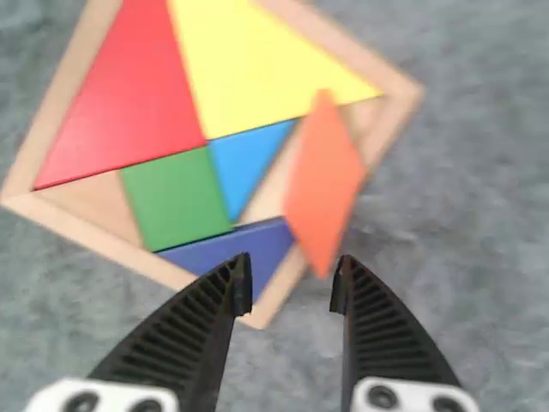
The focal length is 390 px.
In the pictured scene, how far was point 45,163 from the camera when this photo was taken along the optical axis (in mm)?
146

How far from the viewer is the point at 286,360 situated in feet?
0.61

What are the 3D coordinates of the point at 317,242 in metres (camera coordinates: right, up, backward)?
(0.014, -0.014, -0.154)

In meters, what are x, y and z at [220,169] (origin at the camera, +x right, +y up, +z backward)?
(-0.025, 0.014, -0.152)

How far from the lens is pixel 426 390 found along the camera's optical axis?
0.07m

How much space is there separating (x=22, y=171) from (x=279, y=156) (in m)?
0.10

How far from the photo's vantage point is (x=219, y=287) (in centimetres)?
11.3

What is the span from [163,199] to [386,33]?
0.11 meters

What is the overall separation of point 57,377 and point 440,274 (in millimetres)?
184

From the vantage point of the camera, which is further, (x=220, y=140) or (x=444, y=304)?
(x=444, y=304)

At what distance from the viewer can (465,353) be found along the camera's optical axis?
19.4 centimetres

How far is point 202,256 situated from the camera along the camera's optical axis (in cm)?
16.1

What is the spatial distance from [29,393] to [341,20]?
8.45 inches

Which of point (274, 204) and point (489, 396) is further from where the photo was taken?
point (489, 396)

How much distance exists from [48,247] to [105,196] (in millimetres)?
39

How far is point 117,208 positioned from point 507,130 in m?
0.17

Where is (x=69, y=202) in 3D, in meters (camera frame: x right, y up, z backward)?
(-0.083, 0.002, -0.151)

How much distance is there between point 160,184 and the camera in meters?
0.15

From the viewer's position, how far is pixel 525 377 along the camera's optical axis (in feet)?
0.66

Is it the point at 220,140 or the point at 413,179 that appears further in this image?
the point at 413,179

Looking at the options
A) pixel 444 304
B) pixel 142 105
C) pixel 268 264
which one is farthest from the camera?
pixel 444 304

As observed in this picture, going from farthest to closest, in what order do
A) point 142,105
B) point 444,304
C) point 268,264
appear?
point 444,304, point 268,264, point 142,105

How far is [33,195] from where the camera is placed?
14.9 centimetres
